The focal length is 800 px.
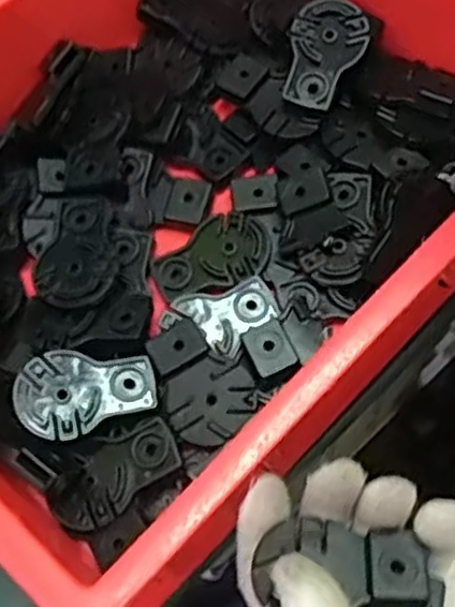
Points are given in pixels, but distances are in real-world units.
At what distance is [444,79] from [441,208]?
85mm

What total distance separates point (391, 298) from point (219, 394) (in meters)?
0.096

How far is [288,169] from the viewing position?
0.434 m

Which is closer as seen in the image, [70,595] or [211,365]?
[70,595]

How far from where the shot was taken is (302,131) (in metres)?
0.440

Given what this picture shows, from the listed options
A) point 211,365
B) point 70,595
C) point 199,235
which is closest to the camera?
point 70,595

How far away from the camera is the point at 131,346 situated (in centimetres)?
38.8

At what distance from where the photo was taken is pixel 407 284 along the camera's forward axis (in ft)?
1.087

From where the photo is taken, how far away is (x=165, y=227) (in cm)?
43.6

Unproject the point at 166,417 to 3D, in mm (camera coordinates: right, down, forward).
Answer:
(-28, 53, 375)

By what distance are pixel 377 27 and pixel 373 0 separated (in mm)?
16

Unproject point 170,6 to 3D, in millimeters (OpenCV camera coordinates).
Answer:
(-32, -169, 468)

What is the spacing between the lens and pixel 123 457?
1.217 feet

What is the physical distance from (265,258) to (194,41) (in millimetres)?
137

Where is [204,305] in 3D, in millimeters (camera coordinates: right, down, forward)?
(-11, 1, 410)

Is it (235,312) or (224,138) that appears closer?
(235,312)

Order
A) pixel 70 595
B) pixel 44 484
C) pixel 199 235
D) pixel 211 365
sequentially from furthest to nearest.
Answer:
1. pixel 199 235
2. pixel 211 365
3. pixel 44 484
4. pixel 70 595

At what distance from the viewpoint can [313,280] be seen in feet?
1.345

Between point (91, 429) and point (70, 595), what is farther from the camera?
point (91, 429)

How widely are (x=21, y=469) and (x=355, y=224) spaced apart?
0.199 meters

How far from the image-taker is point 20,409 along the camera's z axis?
36.6 centimetres

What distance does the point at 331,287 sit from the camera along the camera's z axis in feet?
1.335
